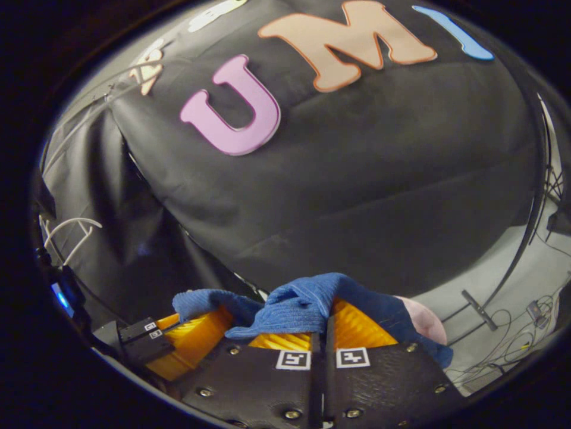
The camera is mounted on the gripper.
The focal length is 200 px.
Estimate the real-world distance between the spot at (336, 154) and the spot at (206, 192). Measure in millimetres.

435 mm

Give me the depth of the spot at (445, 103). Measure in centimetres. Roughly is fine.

25 cm

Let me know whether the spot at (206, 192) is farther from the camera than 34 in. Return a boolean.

false

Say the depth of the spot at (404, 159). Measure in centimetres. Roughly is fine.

39 cm

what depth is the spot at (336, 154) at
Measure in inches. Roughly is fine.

17 in

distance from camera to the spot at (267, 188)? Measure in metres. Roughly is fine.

0.54 m

